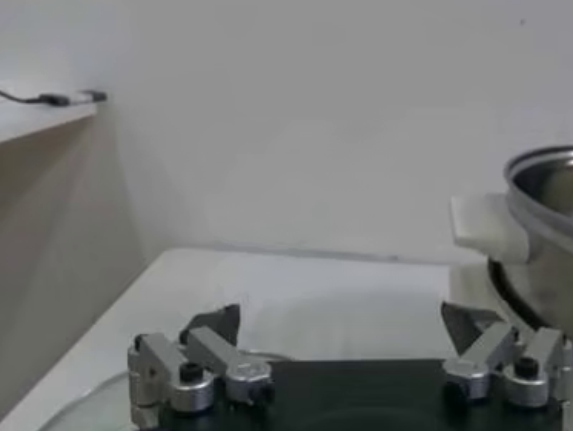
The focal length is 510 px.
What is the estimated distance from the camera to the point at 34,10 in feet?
2.25

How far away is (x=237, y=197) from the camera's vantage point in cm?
72.3

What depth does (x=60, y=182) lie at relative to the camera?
764 millimetres

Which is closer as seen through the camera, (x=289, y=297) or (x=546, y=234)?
(x=546, y=234)

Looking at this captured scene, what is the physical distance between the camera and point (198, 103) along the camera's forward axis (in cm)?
68.6

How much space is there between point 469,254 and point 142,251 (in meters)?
0.48

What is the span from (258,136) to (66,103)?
0.819 ft

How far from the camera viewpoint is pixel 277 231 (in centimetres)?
72.9

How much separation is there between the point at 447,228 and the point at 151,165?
1.397ft

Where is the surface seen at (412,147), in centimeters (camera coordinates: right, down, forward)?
(16.6, -9.0, 65.2)

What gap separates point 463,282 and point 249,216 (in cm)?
40.6

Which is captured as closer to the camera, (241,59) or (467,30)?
(467,30)

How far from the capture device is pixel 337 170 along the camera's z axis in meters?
0.68

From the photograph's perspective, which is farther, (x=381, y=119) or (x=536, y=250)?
(x=381, y=119)

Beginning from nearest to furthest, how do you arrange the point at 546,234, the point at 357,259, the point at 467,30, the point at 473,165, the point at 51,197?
the point at 546,234 → the point at 467,30 → the point at 473,165 → the point at 357,259 → the point at 51,197

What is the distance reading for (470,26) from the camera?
1.931 ft

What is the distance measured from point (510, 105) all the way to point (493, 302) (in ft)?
1.21

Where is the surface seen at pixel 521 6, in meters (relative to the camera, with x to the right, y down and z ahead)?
(0.279, -0.246, 0.569)

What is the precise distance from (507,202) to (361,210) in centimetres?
37.3

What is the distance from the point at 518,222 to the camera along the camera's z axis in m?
0.30

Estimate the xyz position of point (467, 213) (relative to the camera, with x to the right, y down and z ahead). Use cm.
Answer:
(12.4, -0.2, 33.8)

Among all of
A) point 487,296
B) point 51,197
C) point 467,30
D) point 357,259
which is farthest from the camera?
point 51,197

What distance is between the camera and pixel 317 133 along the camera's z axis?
2.198ft
